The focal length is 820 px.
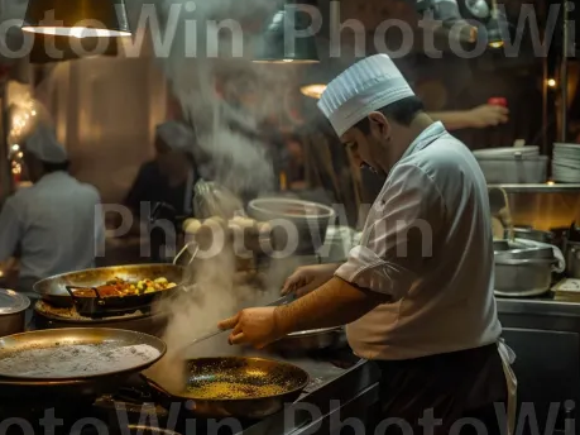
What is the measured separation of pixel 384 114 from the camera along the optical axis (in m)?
3.07

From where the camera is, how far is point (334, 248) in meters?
5.00

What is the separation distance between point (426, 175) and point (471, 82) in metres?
3.94

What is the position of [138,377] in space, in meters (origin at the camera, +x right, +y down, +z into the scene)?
(-0.51, 0.54, 2.74)

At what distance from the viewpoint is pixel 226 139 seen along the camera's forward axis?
5513 millimetres

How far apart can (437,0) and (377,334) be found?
9.41ft

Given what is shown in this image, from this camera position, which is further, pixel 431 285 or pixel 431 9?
pixel 431 9

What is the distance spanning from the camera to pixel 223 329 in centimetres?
296

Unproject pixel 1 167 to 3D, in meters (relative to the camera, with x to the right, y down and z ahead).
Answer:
(-2.37, -0.41, 6.65)

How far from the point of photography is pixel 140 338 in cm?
277

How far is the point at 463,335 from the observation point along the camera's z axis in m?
2.99

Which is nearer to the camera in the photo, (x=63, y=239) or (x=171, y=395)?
(x=171, y=395)

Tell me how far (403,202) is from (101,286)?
1294 millimetres

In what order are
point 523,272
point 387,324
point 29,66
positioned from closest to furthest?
point 387,324 < point 523,272 < point 29,66

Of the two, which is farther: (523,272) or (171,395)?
(523,272)

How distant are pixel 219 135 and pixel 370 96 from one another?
9.10 ft

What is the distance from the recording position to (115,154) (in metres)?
7.45

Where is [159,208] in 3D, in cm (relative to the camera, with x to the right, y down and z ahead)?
(-111, -8, 693)

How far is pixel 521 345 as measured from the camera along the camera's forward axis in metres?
4.59

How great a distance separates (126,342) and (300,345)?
0.83 m

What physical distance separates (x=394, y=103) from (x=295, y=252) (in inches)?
62.2

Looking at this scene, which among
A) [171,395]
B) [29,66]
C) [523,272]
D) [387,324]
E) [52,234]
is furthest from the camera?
[29,66]

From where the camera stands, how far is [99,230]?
6026 mm
